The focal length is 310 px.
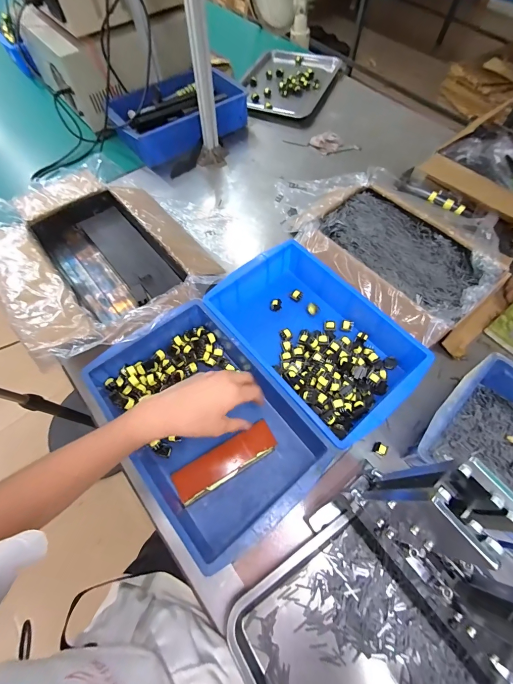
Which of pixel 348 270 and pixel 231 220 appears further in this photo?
pixel 231 220

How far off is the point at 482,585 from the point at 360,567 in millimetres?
176

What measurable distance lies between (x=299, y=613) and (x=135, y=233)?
78.6cm

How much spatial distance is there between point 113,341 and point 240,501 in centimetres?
33.4

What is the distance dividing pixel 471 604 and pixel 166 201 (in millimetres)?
918

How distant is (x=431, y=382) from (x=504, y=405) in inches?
4.49

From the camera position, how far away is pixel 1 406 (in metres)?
1.460

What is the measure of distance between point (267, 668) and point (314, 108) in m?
1.302

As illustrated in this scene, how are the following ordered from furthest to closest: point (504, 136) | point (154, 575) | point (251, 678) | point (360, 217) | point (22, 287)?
point (504, 136) > point (360, 217) > point (22, 287) > point (154, 575) > point (251, 678)

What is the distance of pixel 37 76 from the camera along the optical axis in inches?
41.18

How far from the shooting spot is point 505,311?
635 millimetres

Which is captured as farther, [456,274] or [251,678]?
[456,274]

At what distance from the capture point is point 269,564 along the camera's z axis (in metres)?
0.451

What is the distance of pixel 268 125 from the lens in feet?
3.133

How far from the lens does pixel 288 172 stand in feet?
2.849

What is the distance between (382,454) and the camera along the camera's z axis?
513 mm

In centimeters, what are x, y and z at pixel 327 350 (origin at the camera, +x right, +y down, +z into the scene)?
(14.0, 1.6, 59.8)

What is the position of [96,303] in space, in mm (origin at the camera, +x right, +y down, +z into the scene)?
(-347, -83, 661)

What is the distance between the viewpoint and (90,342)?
51.8cm

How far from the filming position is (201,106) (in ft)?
2.509

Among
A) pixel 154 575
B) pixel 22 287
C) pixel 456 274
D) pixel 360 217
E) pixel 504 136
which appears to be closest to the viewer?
pixel 154 575

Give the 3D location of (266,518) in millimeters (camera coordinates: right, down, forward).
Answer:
(13, 233, 405)

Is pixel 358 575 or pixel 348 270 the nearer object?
pixel 358 575
